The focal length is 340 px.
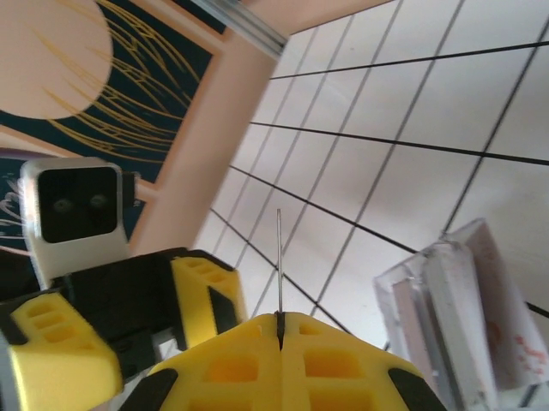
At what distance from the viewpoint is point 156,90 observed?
69.2 centimetres

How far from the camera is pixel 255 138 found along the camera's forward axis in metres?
0.669

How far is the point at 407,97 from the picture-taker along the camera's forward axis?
37.8 cm

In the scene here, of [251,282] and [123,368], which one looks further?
[251,282]

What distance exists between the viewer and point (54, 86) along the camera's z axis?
2.019 ft

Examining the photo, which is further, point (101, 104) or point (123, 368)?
point (101, 104)

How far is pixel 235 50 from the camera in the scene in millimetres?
739

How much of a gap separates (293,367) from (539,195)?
262mm

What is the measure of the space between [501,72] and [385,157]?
0.127m

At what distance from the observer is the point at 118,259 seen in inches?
8.29

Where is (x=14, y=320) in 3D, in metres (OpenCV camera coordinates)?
(-0.106, 0.046, 0.137)

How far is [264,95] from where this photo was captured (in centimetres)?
70.2

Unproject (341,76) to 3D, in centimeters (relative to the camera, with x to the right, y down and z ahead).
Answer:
(10.0, -19.5, 49.7)

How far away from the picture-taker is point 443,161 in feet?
1.033

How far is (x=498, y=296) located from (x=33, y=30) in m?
0.763

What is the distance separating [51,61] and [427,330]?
72.1 cm

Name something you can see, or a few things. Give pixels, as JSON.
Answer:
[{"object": "clear plastic box", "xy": [455, 300]}]

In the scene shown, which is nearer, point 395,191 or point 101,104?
point 395,191
